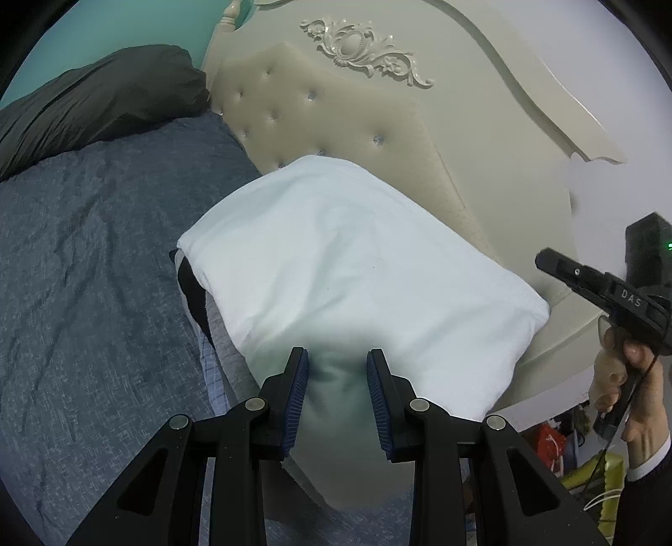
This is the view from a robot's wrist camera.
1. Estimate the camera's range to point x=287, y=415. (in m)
0.071
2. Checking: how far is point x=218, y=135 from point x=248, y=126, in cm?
10.9
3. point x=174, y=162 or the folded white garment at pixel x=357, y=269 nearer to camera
folded white garment at pixel x=357, y=269
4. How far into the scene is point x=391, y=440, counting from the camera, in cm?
6.7
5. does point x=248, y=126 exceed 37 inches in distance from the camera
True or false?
False
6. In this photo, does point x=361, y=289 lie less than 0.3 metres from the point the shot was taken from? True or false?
True
